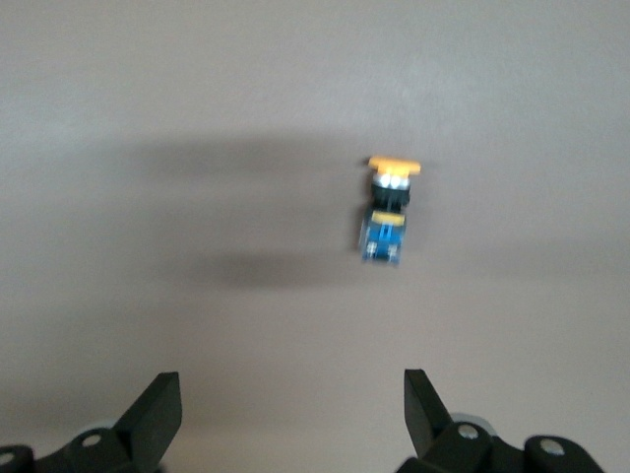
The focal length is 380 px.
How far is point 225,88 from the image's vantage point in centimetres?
29.2

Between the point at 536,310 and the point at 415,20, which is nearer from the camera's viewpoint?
the point at 415,20

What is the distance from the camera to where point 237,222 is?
1.055 feet

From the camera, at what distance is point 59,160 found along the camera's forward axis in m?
0.311

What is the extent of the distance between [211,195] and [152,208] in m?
0.053

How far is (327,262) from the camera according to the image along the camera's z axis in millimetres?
330

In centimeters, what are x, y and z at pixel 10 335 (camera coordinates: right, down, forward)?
(-29.1, 9.2, 35.8)

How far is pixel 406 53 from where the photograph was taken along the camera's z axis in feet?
0.925

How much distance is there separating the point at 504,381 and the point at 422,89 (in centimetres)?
27.6

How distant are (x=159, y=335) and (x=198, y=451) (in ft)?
0.449

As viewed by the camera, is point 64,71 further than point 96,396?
No

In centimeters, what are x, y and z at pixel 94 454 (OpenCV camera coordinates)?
(-5.7, 5.6, 9.7)

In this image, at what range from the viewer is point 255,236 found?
32.5 cm

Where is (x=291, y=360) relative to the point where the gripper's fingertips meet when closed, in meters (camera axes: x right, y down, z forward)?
(-0.013, 0.055, 0.193)

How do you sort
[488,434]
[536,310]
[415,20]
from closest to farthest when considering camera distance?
[488,434] < [415,20] < [536,310]

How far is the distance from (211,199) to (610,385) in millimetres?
405

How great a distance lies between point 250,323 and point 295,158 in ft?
0.506

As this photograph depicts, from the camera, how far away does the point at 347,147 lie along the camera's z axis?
0.302 meters

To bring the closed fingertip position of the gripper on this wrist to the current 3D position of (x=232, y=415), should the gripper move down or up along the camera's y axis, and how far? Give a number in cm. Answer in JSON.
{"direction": "down", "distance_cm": 11.6}

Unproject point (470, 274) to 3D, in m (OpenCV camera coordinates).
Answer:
(0.132, 0.032, 0.329)

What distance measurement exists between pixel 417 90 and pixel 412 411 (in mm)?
237

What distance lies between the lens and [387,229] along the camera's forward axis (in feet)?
0.943

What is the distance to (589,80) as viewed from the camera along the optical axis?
0.283 m

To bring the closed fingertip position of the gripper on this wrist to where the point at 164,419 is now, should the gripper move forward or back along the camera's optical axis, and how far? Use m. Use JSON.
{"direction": "back", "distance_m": 0.030}

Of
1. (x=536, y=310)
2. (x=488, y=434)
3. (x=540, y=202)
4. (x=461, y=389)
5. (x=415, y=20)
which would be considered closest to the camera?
(x=488, y=434)

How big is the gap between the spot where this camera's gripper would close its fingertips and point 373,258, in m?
0.152

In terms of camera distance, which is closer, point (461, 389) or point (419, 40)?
point (419, 40)
